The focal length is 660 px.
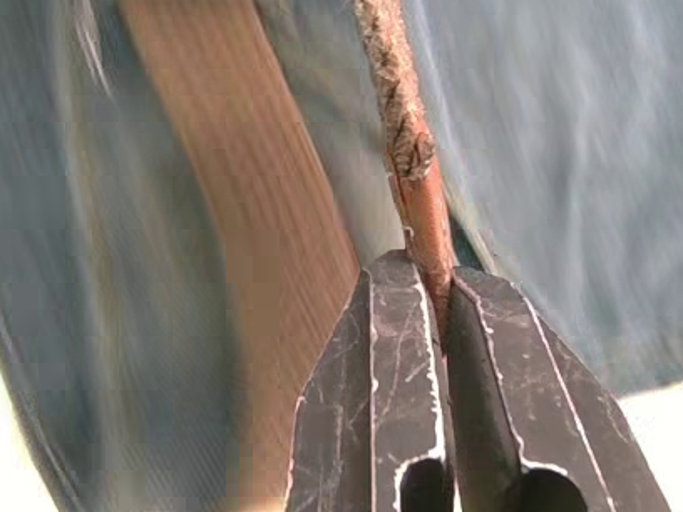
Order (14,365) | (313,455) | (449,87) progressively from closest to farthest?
(313,455)
(14,365)
(449,87)

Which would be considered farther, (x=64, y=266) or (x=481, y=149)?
(x=481, y=149)

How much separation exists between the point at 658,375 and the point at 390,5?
0.198 m

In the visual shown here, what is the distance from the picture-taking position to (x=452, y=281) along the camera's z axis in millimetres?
85

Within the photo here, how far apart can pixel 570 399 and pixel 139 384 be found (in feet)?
0.339

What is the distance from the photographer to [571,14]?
0.670 feet

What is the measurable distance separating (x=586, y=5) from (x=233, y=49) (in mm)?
129

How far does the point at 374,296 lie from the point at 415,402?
0.017 meters

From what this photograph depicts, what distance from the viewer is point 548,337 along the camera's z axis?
0.075m

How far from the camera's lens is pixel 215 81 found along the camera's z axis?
0.141 meters

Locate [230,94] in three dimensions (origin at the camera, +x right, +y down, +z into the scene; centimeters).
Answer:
(-2.4, -3.5, 14.1)

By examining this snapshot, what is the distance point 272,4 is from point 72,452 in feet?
0.339

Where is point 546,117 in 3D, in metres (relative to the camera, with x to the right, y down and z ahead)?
(0.065, -0.043, 0.201)

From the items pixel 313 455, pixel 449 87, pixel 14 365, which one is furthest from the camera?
pixel 449 87

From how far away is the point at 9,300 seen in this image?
13.6 centimetres

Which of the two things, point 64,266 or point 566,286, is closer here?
point 64,266

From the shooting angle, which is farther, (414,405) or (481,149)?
(481,149)

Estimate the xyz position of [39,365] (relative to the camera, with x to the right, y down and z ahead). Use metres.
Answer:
(-0.061, 0.022, 0.139)

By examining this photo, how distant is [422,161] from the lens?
0.274 feet

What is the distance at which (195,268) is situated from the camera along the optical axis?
14.5cm

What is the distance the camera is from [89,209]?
139 mm

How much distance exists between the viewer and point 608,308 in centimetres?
21.7
